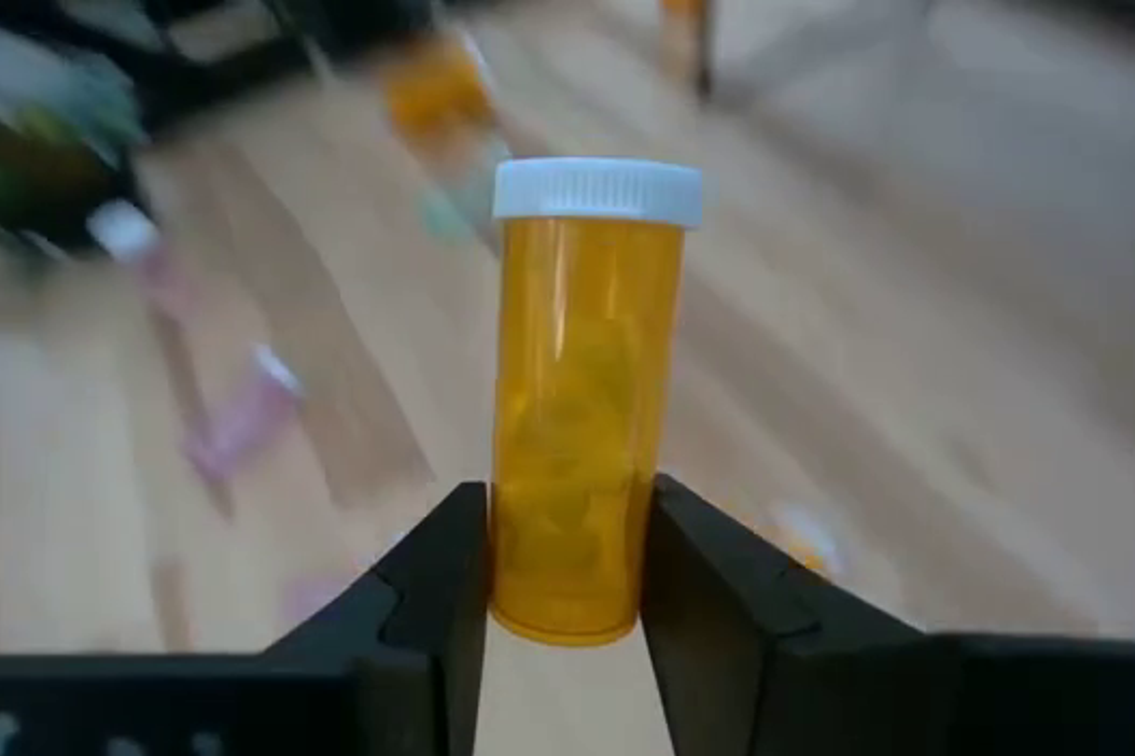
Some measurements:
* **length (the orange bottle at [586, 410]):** 6.3 cm.
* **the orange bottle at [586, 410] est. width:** 2.3 cm.
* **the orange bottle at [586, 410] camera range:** 8.9 cm.
